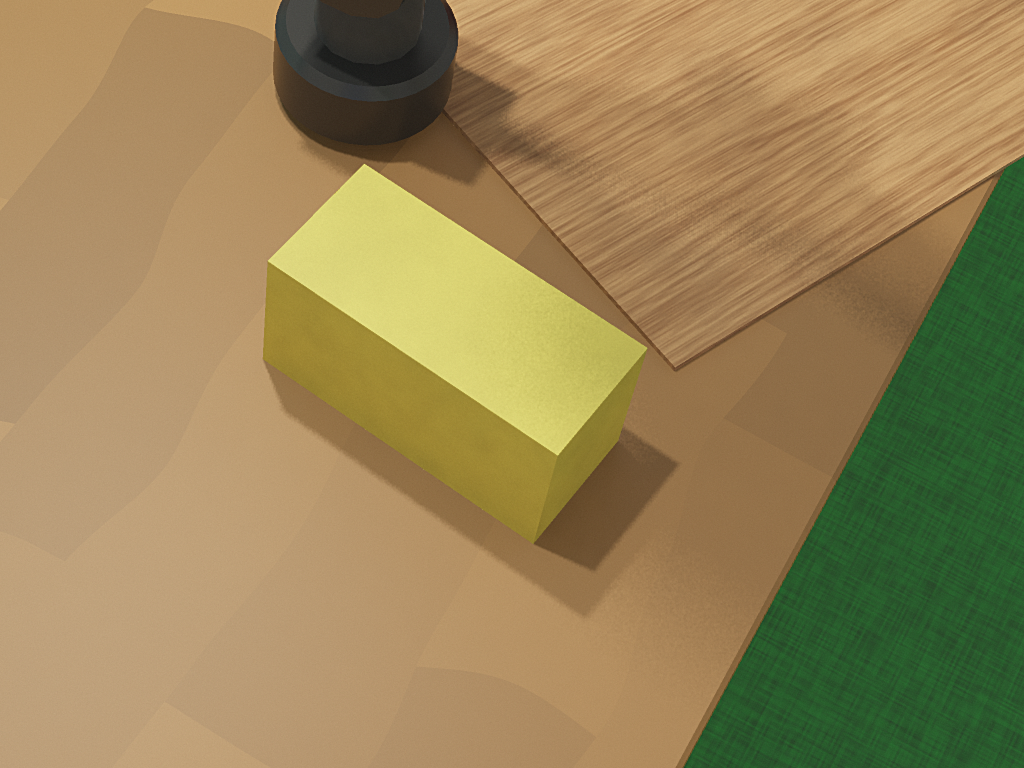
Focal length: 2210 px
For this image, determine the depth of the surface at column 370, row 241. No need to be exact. 77cm
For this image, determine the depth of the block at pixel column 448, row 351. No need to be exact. 75cm
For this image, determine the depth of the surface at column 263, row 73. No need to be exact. 89cm
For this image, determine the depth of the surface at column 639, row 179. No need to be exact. 88cm
